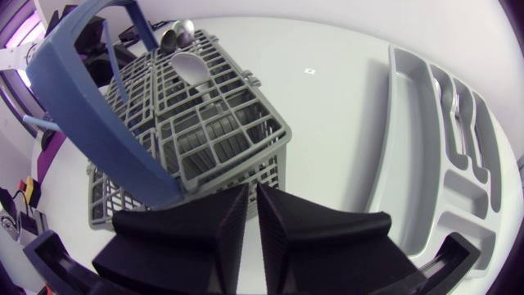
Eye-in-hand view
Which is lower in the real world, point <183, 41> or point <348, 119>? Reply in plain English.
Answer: Of point <183, 41> and point <348, 119>, point <348, 119> is lower.
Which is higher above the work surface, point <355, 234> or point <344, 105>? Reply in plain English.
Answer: Of point <355, 234> and point <344, 105>, point <355, 234> is higher.
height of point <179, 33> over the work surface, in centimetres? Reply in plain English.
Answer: Relative to the work surface, the height of point <179, 33> is 13.4 cm.
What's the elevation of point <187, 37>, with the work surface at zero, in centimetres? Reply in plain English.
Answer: Measured up from the work surface, point <187, 37> is at 12.7 cm.
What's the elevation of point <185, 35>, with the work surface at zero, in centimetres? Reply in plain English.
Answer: Point <185, 35> is 13.0 cm above the work surface.
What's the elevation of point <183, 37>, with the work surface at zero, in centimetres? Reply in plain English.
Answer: Measured up from the work surface, point <183, 37> is at 12.8 cm.
